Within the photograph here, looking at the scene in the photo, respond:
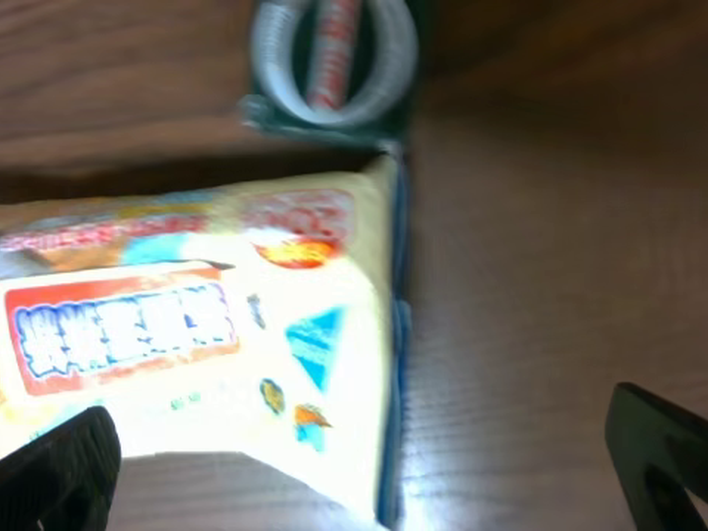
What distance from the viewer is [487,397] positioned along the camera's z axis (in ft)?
0.688

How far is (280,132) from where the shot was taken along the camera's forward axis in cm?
19.9

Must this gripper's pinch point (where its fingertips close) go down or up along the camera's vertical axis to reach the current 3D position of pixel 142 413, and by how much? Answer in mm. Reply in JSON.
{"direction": "down", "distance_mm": 26}

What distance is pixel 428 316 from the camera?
20.6 cm

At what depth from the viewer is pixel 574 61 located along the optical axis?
0.609ft

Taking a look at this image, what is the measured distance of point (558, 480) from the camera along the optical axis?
0.697ft

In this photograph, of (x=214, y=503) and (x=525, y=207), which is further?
(x=214, y=503)

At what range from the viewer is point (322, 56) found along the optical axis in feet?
0.622

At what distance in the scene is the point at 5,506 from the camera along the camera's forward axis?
6.4cm

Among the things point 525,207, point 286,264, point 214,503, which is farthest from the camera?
point 214,503

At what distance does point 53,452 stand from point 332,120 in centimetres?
15.3

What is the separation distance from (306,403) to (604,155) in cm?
15.3

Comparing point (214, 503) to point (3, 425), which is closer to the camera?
point (3, 425)

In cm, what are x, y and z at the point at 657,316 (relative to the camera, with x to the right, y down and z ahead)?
(12.5, 2.1, 19.8)

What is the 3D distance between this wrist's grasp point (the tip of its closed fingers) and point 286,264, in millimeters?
90

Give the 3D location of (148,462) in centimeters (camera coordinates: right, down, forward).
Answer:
(-9.9, 9.5, 22.9)

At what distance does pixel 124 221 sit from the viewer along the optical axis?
0.184 m

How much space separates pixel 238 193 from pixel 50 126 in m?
0.098

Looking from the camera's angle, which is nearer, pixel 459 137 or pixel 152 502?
pixel 459 137

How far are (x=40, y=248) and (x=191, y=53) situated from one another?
0.326 ft

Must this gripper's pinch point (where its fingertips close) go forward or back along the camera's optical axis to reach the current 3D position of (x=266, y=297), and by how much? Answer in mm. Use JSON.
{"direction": "forward", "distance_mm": 83}

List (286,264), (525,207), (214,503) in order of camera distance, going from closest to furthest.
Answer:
(286,264)
(525,207)
(214,503)

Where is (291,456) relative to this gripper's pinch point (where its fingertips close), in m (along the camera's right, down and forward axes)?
(-0.024, 0.041, 0.095)

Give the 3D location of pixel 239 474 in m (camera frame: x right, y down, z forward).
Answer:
(-0.054, 0.099, 0.226)

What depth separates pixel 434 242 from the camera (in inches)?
7.92

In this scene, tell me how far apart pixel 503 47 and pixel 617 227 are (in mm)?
85

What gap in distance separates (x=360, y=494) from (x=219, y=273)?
10.2 cm
